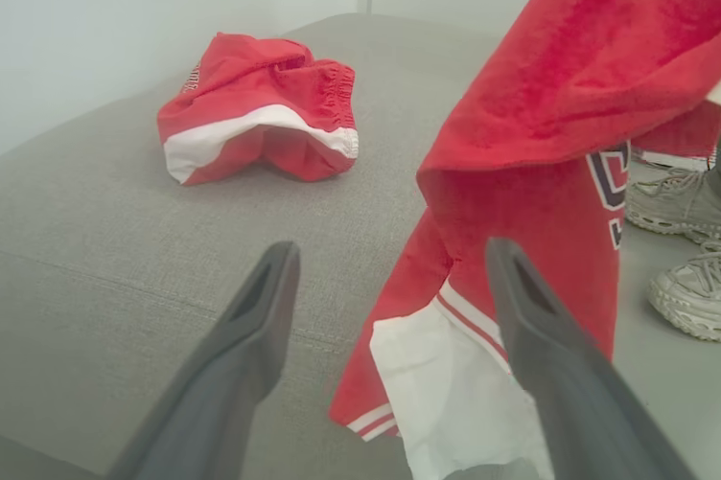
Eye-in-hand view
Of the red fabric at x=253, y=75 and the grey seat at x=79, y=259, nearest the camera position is the grey seat.
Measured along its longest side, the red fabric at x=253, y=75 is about 6.1 in.
